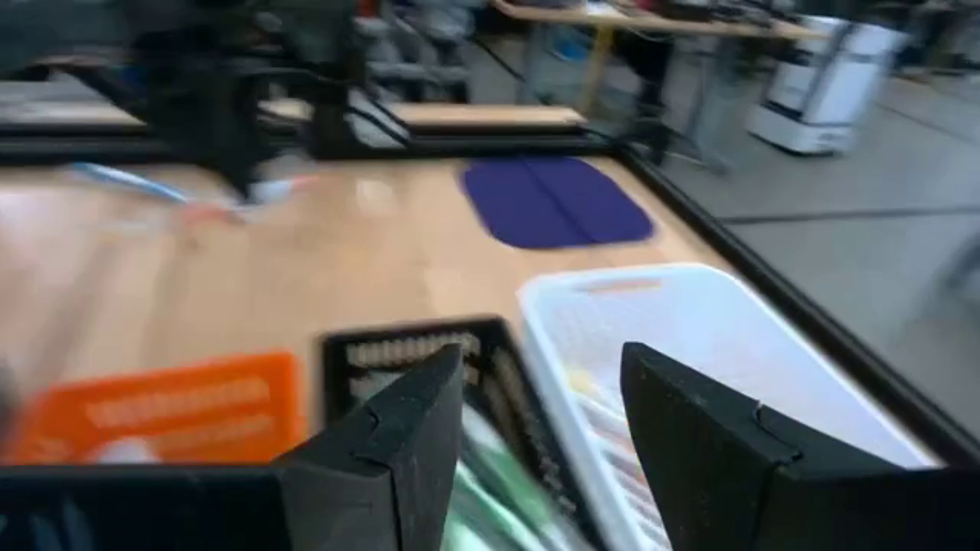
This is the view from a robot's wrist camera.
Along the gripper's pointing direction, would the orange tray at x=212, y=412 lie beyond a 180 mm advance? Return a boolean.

False

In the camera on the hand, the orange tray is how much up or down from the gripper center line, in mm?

99 down

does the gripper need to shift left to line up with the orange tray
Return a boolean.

True

